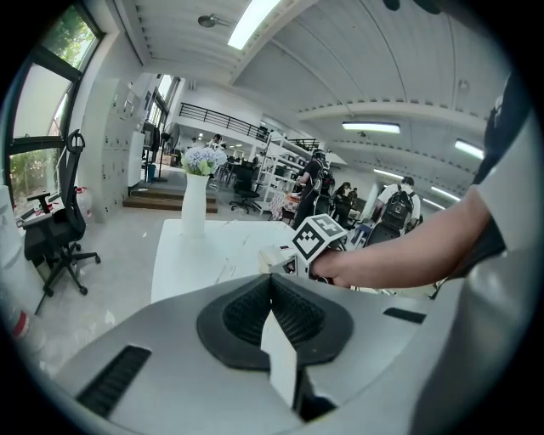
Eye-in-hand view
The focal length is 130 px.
Measured from the camera, point (197, 268) is 0.3 metres away.
The z-distance from the camera to point (324, 227) is 0.2 metres.
From point (153, 193) to point (160, 206) it is 0.3 metres.
For point (160, 206) versus point (260, 211), the deeper object is point (260, 211).
Looking at point (164, 264) and point (153, 193), the one further back is point (153, 193).
